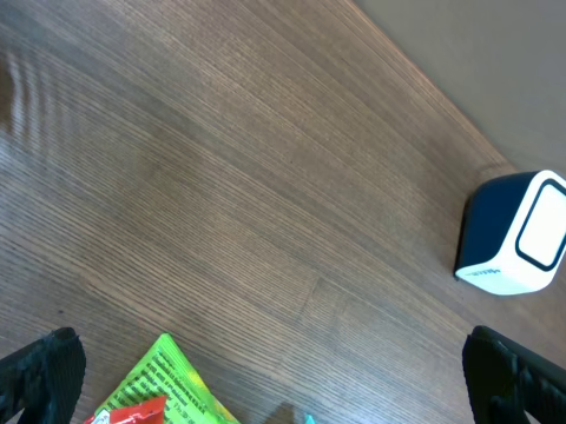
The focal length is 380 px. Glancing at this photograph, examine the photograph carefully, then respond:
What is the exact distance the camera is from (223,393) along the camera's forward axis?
281 millimetres

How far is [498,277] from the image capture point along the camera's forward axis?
39.6cm

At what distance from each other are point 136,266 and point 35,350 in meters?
0.195

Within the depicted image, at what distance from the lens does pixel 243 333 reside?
0.296m

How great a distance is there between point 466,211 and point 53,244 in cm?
42.0

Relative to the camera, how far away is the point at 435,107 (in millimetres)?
455

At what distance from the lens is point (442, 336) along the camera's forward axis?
399 mm

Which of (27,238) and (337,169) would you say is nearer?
(27,238)

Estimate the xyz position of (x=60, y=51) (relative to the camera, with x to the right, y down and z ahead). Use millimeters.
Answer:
(-157, -113, 265)

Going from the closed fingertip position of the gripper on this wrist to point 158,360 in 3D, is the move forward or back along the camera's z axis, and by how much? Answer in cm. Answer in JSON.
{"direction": "forward", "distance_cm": 13.7}

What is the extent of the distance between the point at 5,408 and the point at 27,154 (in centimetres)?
22.3

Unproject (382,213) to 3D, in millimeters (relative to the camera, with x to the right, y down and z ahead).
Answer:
(100, 2, 387)

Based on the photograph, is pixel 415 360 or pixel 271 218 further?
pixel 415 360

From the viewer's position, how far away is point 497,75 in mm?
431

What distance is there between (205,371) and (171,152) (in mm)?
165

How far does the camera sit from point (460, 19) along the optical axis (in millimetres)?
395

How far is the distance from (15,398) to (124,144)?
230mm

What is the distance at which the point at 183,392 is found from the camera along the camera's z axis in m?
0.235

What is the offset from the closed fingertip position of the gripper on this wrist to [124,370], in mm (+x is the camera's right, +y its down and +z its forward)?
(-103, 72, 156)

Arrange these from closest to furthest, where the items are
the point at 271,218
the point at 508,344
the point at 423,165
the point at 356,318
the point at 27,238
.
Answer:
the point at 508,344, the point at 27,238, the point at 271,218, the point at 356,318, the point at 423,165

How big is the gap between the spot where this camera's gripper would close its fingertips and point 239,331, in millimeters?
210

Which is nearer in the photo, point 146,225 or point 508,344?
point 508,344

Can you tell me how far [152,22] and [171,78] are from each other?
47mm

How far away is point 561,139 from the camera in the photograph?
1.520 ft

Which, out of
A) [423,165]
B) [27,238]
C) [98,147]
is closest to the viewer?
[27,238]

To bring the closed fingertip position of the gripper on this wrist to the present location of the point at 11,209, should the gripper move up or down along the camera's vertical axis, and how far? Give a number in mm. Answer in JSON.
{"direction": "up", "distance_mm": 36}

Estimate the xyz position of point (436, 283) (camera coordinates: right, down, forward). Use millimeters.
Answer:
(163, 76, 408)
